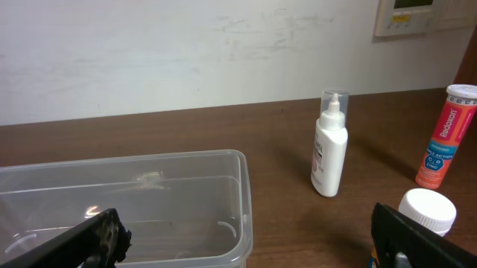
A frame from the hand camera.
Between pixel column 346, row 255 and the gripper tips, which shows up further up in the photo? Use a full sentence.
In the photo, the gripper tips appear further up.
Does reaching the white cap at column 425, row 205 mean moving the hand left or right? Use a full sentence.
The white cap at column 425, row 205 lies to the gripper's right.
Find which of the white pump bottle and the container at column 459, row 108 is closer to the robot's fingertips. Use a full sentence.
The hand is nearer to either the white pump bottle or the container at column 459, row 108, and that one is the white pump bottle.
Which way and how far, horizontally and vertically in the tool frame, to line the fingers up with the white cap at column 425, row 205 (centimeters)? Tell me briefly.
Go 13.2 centimeters to the right and 4.4 centimeters down.
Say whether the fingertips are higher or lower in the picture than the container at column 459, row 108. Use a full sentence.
The fingertips are lower in the picture.
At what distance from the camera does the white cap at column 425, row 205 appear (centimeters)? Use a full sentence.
From the viewpoint of this photo, the white cap at column 425, row 205 is 16.7 centimeters away.
